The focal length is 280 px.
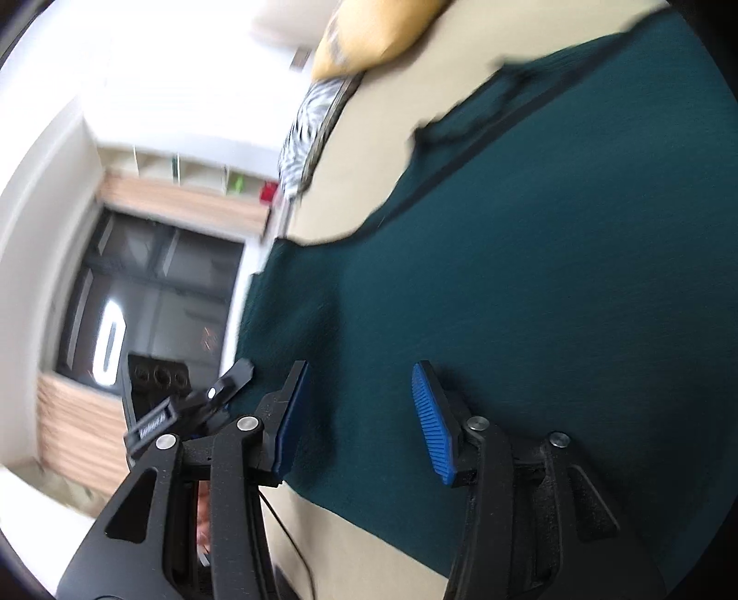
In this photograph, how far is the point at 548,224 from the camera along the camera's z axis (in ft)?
0.287

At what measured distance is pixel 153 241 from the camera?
1.991 metres

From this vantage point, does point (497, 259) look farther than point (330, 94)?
No

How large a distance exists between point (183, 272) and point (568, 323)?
8.368 feet

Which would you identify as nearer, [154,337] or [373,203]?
[373,203]

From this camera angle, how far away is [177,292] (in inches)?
81.35

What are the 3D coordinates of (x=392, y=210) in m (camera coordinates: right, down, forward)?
(0.025, -0.063, 0.200)

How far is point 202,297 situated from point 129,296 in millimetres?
717

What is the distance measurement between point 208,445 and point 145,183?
2.640m

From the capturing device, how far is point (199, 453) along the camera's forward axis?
6.3cm

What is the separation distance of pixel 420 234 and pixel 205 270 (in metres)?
2.406

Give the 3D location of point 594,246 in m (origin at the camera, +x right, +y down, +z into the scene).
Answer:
(0.079, -0.017, 0.070)

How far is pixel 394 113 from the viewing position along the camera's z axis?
25.7cm

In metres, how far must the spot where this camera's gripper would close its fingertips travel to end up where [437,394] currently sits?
0.045

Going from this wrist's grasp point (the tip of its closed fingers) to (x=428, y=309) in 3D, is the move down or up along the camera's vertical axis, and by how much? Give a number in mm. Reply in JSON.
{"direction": "up", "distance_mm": 31}

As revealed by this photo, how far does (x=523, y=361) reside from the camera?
90mm

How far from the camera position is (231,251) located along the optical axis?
224.8cm

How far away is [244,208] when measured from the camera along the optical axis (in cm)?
208.9

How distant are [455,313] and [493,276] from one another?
0.084ft

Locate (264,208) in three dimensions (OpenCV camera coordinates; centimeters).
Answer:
(-74.5, -71.7, 213.5)

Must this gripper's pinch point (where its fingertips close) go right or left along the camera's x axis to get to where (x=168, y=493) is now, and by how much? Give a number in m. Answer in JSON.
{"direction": "left", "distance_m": 0.045}

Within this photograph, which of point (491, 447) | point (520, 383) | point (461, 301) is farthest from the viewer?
point (461, 301)

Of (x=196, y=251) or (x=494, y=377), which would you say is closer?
(x=494, y=377)

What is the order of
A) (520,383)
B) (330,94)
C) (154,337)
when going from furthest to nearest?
(154,337)
(330,94)
(520,383)

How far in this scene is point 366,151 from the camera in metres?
0.305

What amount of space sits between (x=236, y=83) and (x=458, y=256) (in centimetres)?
200.4

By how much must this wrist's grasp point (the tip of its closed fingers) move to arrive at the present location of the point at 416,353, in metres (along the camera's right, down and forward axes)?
(0.029, -0.008, 0.014)
